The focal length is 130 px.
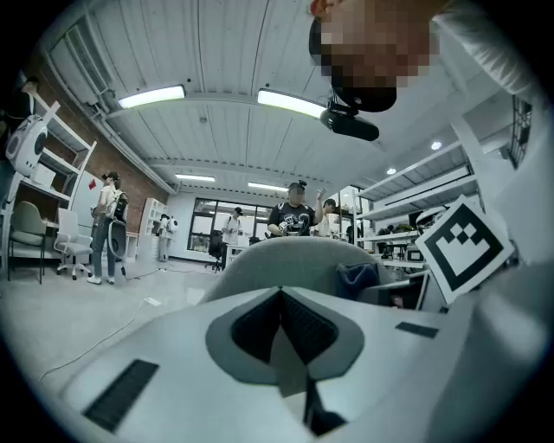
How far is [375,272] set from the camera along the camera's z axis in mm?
155

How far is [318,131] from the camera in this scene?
208.2 cm

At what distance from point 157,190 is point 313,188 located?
5.409m

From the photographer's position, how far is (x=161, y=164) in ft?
9.216

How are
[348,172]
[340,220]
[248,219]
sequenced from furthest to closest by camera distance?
[340,220]
[248,219]
[348,172]

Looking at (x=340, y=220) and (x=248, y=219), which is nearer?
(x=248, y=219)

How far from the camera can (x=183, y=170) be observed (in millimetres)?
3396

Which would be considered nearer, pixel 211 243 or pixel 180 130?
pixel 180 130

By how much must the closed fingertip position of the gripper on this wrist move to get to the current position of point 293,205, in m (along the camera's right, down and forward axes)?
(0.171, -0.243, 1.366)

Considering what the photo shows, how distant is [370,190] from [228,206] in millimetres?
4505

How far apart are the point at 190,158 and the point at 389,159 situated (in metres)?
5.040

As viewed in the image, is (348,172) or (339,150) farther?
(348,172)

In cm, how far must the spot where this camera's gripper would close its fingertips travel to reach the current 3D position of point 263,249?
8.7

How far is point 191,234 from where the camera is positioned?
4372 mm

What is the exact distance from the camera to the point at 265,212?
17.087 ft

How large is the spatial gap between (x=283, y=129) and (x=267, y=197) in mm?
3267

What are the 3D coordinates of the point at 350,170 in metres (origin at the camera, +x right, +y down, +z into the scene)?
(1.945, -1.393, 3.087)

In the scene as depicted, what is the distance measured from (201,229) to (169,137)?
10.707 feet

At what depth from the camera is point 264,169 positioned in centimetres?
349.7

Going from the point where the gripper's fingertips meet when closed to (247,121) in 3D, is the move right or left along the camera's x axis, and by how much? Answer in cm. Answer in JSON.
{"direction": "left", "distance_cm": 55.4}

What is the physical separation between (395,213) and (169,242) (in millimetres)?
5776

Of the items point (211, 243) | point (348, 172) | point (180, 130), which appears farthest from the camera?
point (211, 243)

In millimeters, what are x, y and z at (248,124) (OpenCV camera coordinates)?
(-539, -1802, 2034)

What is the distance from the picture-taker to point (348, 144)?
227.4 centimetres

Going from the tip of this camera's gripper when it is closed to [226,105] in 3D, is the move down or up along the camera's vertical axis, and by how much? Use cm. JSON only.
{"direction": "up", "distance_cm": 175.9}

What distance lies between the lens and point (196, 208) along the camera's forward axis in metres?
4.500

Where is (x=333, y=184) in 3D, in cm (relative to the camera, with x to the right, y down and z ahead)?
(180.9, -120.0, 391.3)
